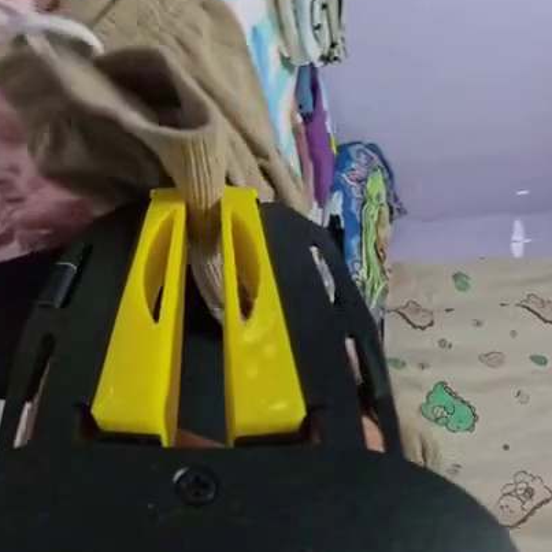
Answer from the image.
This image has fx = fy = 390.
Taking 10 cm as the threshold, is the point at column 144, row 352 beyond it from the camera?
=> no
I'd like to know the distance between the point at column 144, row 352 and the point at column 281, row 74.
=> roughly 97.1 cm
What is the depth value of the point at column 65, row 482?
=> roughly 5.0 cm
From the viewpoint of this shot, is the point at column 92, row 333 under 5 cm away?
=> no
Is distance camera to the point at column 281, row 74 smaller than 200 cm?
=> yes
Measured from the camera, is the point at column 285, row 67 farther than the point at column 417, row 474?
=> yes
